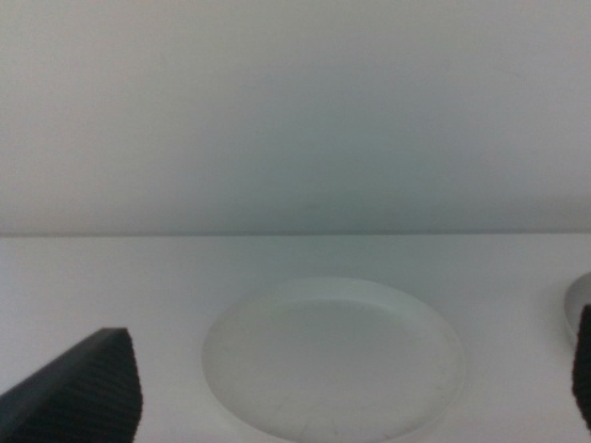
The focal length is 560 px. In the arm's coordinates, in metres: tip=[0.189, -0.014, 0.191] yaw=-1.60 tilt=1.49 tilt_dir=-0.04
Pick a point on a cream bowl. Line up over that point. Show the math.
Cream bowl: pixel (333, 358)
Going straight down, the gripper lands: below the picture
Gap right in the picture ≈ 0.011 m
Gap up in the picture ≈ 0.228 m
Picture right, in the arm's axes = (cos(yaw), sin(yaw)) = (cos(-1.60), sin(-1.60)) = (-0.029, -1.000)
Picture up, in the arm's axes = (-sin(yaw), cos(yaw)) = (1.000, -0.029)
Move = gap right · picture right + gap up · picture up = 0.011 · (-0.029, -1.000) + 0.228 · (1.000, -0.029) = (0.228, -0.018) m
Goal = tip + move = (0.189, -0.014) + (0.228, -0.018) = (0.417, -0.032) m
Distance to move = √(0.228² + (-0.018)²) = 0.229 m
Lined up already (within 0.02 m)? 0.229 ≥ 0.02, so no
